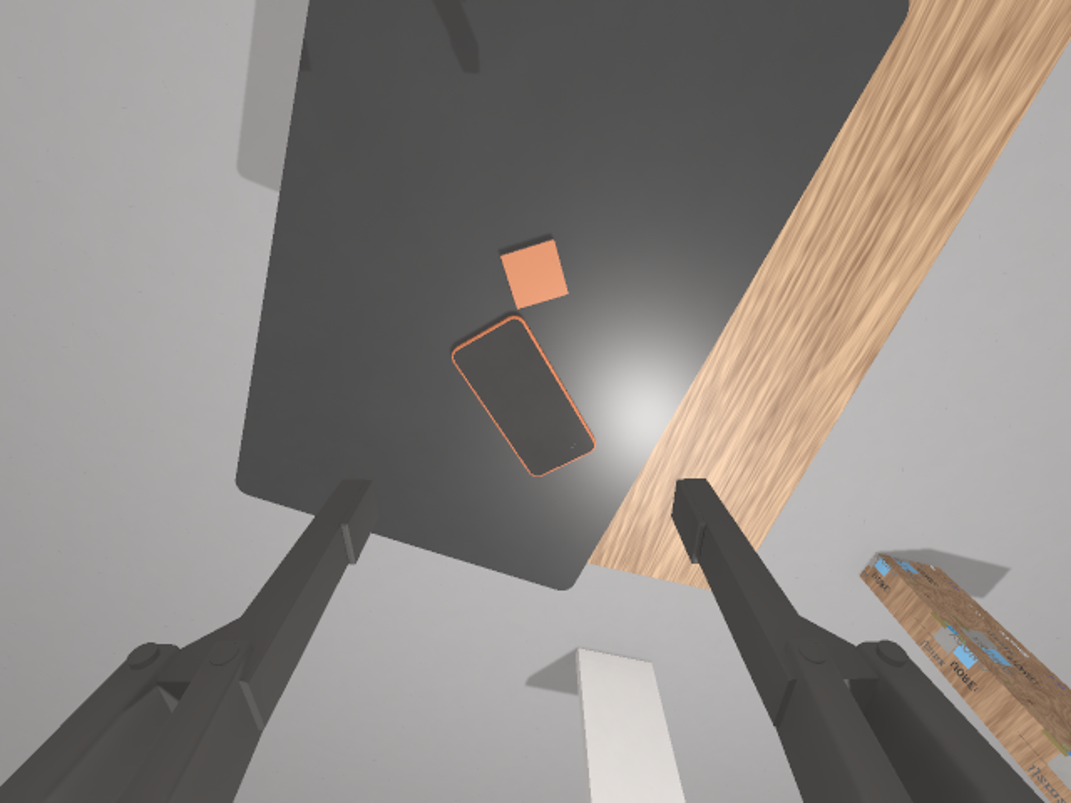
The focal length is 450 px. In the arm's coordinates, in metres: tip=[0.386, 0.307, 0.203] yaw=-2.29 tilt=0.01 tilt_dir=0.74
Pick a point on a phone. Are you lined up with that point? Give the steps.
Phone: pixel (524, 395)
Spot straight below the gripper: (534, 305)
Offset right in the image ≈ -0.010 m
Offset up in the image ≈ -0.083 m
Image right, in the arm's axes = (cos(yaw), sin(yaw)) = (cos(-2.29), sin(-2.29)) = (-0.659, -0.752)
Image up, in the arm's axes = (-sin(yaw), cos(yaw)) = (0.752, -0.659)
Move = offset right × image right + offset up × image up = -0.010 × (-0.659, -0.752) + (-0.083) × (0.752, -0.659) = (-0.056, 0.062) m
Goal = tip + move = (0.386, 0.307) + (-0.056, 0.062) = (0.330, 0.369) m
Distance to move = √((-0.056)² + 0.062²) = 0.084 m
Lined up (within 0.02 m)? 0.084 ≥ 0.02, so no
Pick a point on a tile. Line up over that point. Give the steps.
Tile: pixel (534, 273)
Spot straight below the gripper: (534, 305)
Offset right in the image ≈ 0.000 m
Offset up in the image ≈ 0.029 m
Image right, in the arm's axes = (cos(yaw), sin(yaw)) = (cos(-2.29), sin(-2.29)) = (-0.659, -0.752)
Image up, in the arm's axes = (-sin(yaw), cos(yaw)) = (0.752, -0.659)
Move = offset right × image right + offset up × image up = 0.000 × (-0.659, -0.752) + 0.029 × (0.752, -0.659) = (0.022, -0.019) m
Goal = tip + move = (0.386, 0.307) + (0.022, -0.019) = (0.408, 0.288) m
Distance to move = √(0.022² + (-0.019)²) = 0.029 m
Already lined up (within 0.02 m)? 0.029 ≥ 0.02, so no
